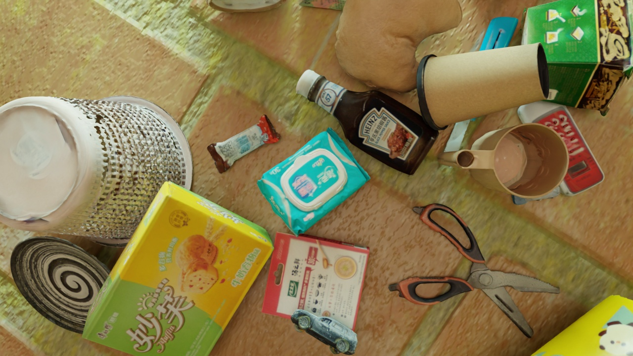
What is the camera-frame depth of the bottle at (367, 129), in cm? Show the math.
Edge pixels: (300, 79), (427, 153)
Real size parallel to the image plane ≈ 19.7 cm
Apparent size = √((427 - 300)² + (153 - 79)²) = 147 px
Focal length ≈ 450 px
Distance from the camera = focal length × real size / apparent size = 450 × 19.7 / 147 = 60.3 cm
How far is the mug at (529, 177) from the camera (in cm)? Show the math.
Edge pixels: (441, 153), (557, 187)
Real size parallel to the image plane ≈ 14.7 cm
Apparent size = √((557 - 441)² + (187 - 153)²) = 121 px
Distance from the camera = focal length × real size / apparent size = 450 × 14.7 / 121 = 54.7 cm
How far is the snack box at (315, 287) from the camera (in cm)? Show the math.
Edge pixels: (269, 269), (363, 287)
Real size parallel to the image plane ≈ 13.0 cm
Apparent size = √((363 - 269)² + (287 - 269)²) = 96 px
Distance from the camera = focal length × real size / apparent size = 450 × 13.0 / 96 = 60.9 cm
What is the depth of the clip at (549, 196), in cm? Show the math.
Edge pixels: (512, 201), (561, 191)
Real size parallel to the image plane ≈ 6.5 cm
Apparent size = √((561 - 512)² + (201 - 191)²) = 50 px
Distance from the camera = focal length × real size / apparent size = 450 × 6.5 / 50 = 58.5 cm
